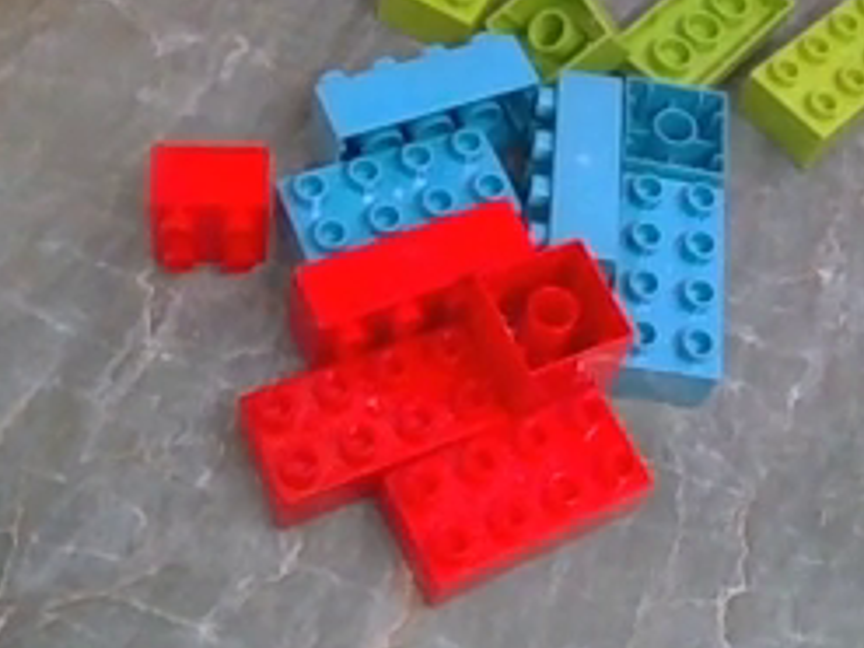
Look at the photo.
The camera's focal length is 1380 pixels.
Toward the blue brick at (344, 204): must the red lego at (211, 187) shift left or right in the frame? right
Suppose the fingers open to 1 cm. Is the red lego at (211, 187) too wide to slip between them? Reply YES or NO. YES
